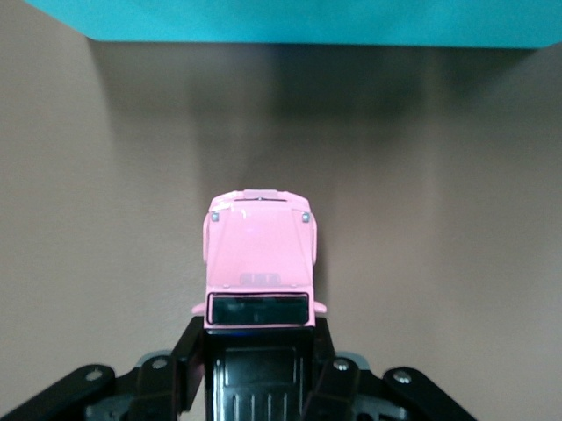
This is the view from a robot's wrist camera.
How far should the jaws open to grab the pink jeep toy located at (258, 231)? 4.8cm
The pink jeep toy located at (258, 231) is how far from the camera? 14.6cm
